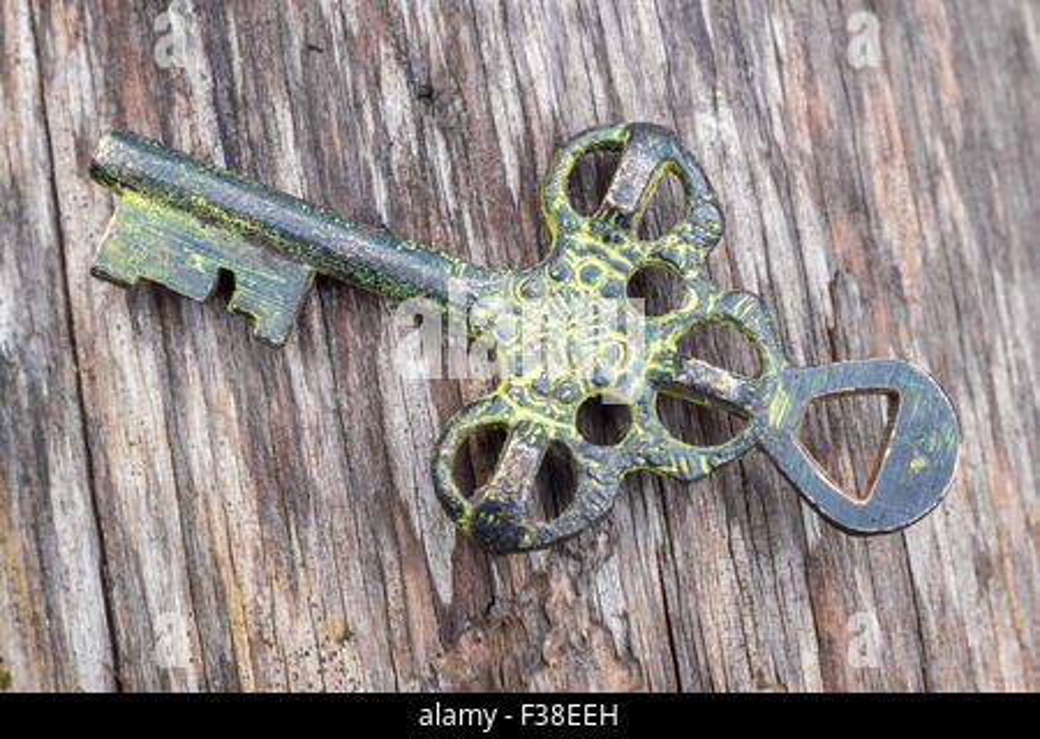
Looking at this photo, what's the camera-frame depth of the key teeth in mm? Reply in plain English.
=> It's roughly 124 mm from the lens.
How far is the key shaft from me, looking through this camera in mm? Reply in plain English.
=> The key shaft sits about 122 mm away.
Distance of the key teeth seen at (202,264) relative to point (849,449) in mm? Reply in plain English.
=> Best guess: 71 mm.
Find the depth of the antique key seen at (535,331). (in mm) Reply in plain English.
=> About 124 mm.
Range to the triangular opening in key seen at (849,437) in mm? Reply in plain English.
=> Depth: 139 mm.
